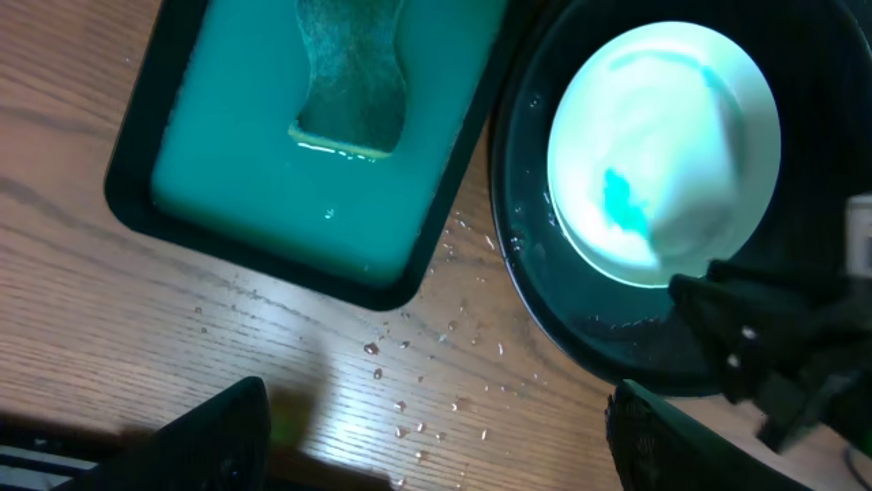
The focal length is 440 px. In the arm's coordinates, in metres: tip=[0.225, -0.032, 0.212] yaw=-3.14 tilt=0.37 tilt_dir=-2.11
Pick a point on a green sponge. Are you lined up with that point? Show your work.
Green sponge: at (352, 75)
Going straight down, the gripper lands at: (376, 250)
Offset right in the picture ≈ -0.015 m
Offset up in the picture ≈ 0.111 m
Picture right, in the arm's axes = (cos(yaw), sin(yaw)) = (cos(-3.14), sin(-3.14)) = (-1.000, -0.002)
Picture up, in the arm's axes = (-sin(yaw), cos(yaw)) = (0.002, -1.000)
Move = offset right × picture right + offset up × picture up = -0.015 × (-1.000, -0.002) + 0.111 × (0.002, -1.000) = (0.015, -0.111) m
Goal = tip + move = (0.225, -0.032) + (0.015, -0.111) = (0.240, -0.143) m
Length of the move = √(0.015² + (-0.111)²) = 0.112 m
Lined up (within 0.02 m)? 0.112 ≥ 0.02, so no
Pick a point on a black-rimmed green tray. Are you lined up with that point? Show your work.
Black-rimmed green tray: at (245, 177)
Going straight down, the gripper lands at: (376, 250)
Offset right in the picture ≈ -0.084 m
Offset up in the picture ≈ 0.049 m
Picture right, in the arm's axes = (cos(yaw), sin(yaw)) = (cos(-3.14), sin(-3.14)) = (-1.000, -0.002)
Picture up, in the arm's axes = (-sin(yaw), cos(yaw)) = (0.002, -1.000)
Move = offset right × picture right + offset up × picture up = -0.084 × (-1.000, -0.002) + 0.049 × (0.002, -1.000) = (0.084, -0.049) m
Goal = tip + move = (0.225, -0.032) + (0.084, -0.049) = (0.309, -0.081) m
Length of the move = √(0.084² + (-0.049)²) = 0.097 m
Lined up (within 0.02 m)? 0.097 ≥ 0.02, so no
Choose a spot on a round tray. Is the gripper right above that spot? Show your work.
Round tray: at (525, 259)
Going straight down, the gripper lands at: (376, 250)
Offset right in the picture ≈ 0.108 m
Offset up in the picture ≈ -0.008 m
Picture right, in the arm's axes = (cos(yaw), sin(yaw)) = (cos(-3.14), sin(-3.14)) = (-1.000, -0.002)
Picture up, in the arm's axes = (-sin(yaw), cos(yaw)) = (0.002, -1.000)
Move = offset right × picture right + offset up × picture up = 0.108 × (-1.000, -0.002) + (-0.008) × (0.002, -1.000) = (-0.108, 0.008) m
Goal = tip + move = (0.225, -0.032) + (-0.108, 0.008) = (0.117, -0.024) m
Length of the move = √((-0.108)² + 0.008²) = 0.108 m
Lined up (within 0.02 m)? 0.108 ≥ 0.02, so no
